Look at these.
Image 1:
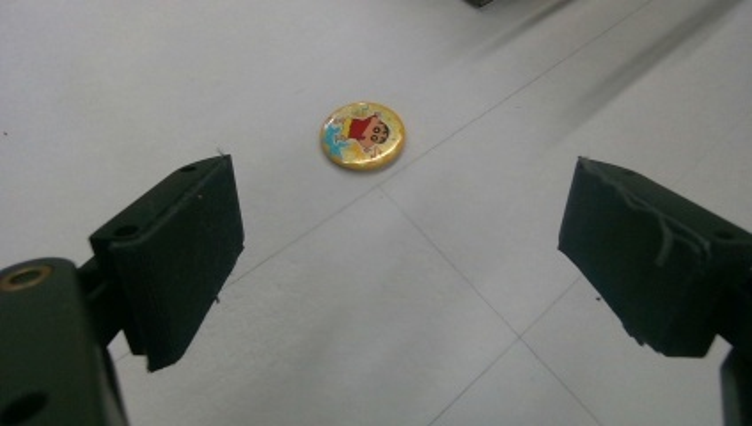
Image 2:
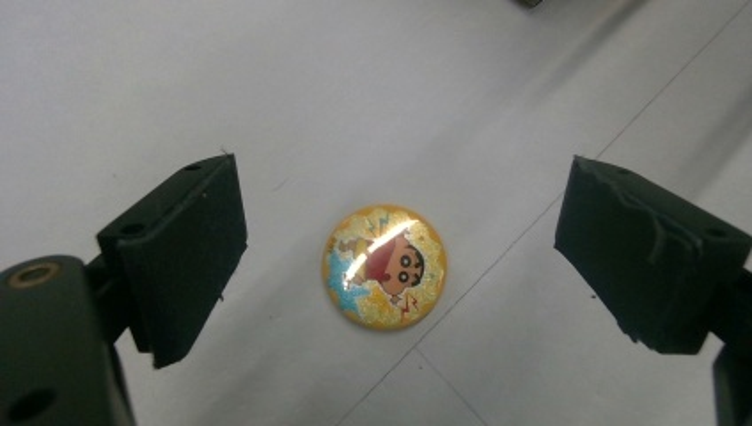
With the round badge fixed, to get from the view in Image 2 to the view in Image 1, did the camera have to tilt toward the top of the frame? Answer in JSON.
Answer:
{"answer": "no"}
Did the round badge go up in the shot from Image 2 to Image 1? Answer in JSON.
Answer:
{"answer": "yes"}
